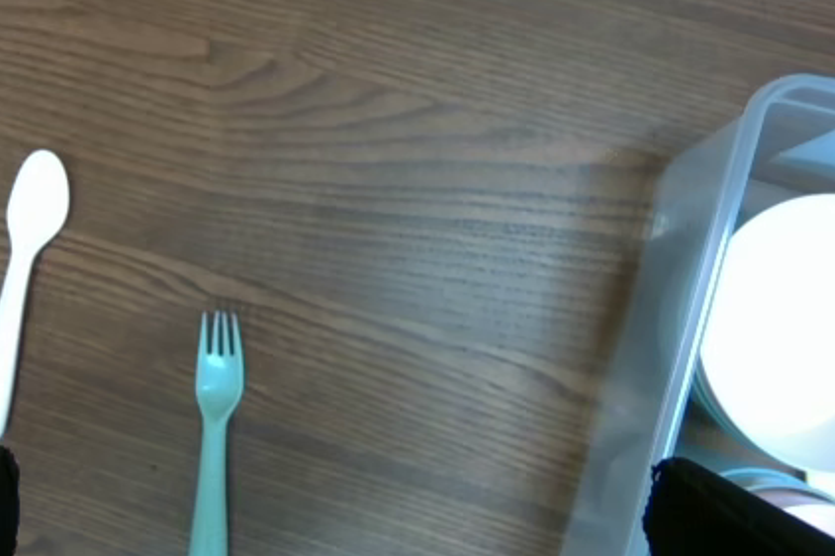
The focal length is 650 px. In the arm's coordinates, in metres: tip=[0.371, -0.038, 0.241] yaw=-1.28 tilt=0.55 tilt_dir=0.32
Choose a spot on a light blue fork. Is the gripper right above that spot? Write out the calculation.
Light blue fork: pixel (220, 361)
Where the gripper would land: (344, 361)
Gap right in the picture ~ -0.065 m
Gap up in the picture ~ 0.000 m
Picture right, in the arm's axes = (cos(yaw), sin(yaw)) = (cos(-1.28), sin(-1.28)) = (0.287, -0.958)
Picture up, in the arm's axes = (-sin(yaw), cos(yaw)) = (0.958, 0.287)
Move = gap right * picture right + gap up * picture up = -0.065 * (0.287, -0.958) + 0.000 * (0.958, 0.287) = (-0.019, 0.062) m
New position = tip + move = (0.371, -0.038) + (-0.019, 0.062) = (0.352, 0.024) m
Distance to move = sqrt((-0.019)**2 + 0.062**2) = 0.065 m
Lined up (within 0.02 m)? 0.065 >= 0.02, so no
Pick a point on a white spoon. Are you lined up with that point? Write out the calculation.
White spoon: pixel (40, 192)
Where the gripper would land: (344, 361)
Gap right in the picture ~ -0.165 m
Gap up in the picture ~ 0.089 m
Picture right, in the arm's axes = (cos(yaw), sin(yaw)) = (cos(-1.28), sin(-1.28)) = (0.287, -0.958)
Picture up, in the arm's axes = (-sin(yaw), cos(yaw)) = (0.958, 0.287)
Move = gap right * picture right + gap up * picture up = -0.165 * (0.287, -0.958) + 0.089 * (0.958, 0.287) = (0.038, 0.184) m
New position = tip + move = (0.371, -0.038) + (0.038, 0.184) = (0.409, 0.146) m
Distance to move = sqrt(0.038**2 + 0.184**2) = 0.188 m
Lined up (within 0.02 m)? 0.188 >= 0.02, so no
